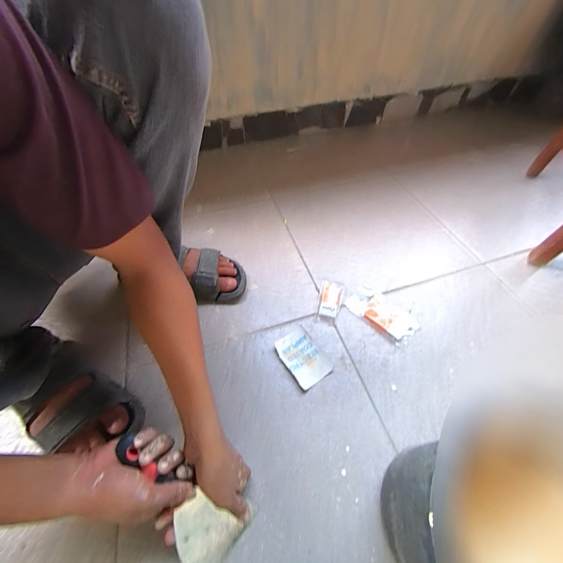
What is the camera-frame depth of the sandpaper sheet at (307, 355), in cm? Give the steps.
Opposite edges: (286, 334), (320, 380)
Physical size across the line of sight ≈ 10.6 cm
Size in the image = √((320 − 286)² + (380 − 334)²) = 57 px
Focal length ≈ 250 px
Distance = focal length × physical size ÷ size in the image = 250 × 10.6 ÷ 57 = 46.5 cm
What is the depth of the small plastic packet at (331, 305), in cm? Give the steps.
Opposite edges: (334, 282), (325, 321)
Physical size across the line of sight ≈ 8.6 cm
Size in the image = √((334 − 325)² + (321 − 282)²) = 40 px
Distance = focal length × physical size ÷ size in the image = 250 × 8.6 ÷ 40 = 53.8 cm
